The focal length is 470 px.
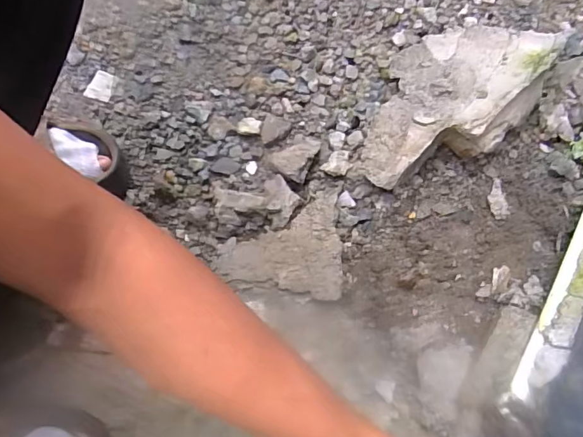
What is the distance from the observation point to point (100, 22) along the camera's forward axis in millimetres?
681

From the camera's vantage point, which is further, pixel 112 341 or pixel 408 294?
pixel 408 294

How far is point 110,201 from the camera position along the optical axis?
27.3cm

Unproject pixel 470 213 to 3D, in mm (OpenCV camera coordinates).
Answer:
(220, -6, 561)

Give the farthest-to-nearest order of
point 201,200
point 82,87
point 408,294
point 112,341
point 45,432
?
point 82,87
point 201,200
point 408,294
point 45,432
point 112,341

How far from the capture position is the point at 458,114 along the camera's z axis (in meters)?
0.54

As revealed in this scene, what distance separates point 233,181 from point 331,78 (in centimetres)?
19.6

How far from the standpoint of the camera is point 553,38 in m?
0.56

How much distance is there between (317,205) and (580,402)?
322 mm

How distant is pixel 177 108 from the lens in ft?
2.08

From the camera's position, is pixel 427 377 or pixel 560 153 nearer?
pixel 427 377

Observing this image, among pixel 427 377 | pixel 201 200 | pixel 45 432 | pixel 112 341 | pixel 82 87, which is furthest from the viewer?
pixel 82 87

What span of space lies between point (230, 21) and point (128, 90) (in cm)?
17.3

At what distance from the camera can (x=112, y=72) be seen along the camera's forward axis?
65.8 cm

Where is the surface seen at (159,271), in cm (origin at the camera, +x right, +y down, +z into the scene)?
(-7.6, 3.1, 27.4)

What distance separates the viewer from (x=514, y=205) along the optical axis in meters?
0.56

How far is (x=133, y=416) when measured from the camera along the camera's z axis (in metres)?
0.46

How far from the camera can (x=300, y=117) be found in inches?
24.57

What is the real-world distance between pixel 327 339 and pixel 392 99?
12.19 inches

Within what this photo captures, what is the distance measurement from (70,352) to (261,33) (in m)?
0.47

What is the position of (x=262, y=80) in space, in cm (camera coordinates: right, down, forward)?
(-3.8, -18.6, 64.1)

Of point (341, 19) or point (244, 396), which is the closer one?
point (244, 396)

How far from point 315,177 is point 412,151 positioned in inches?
5.08
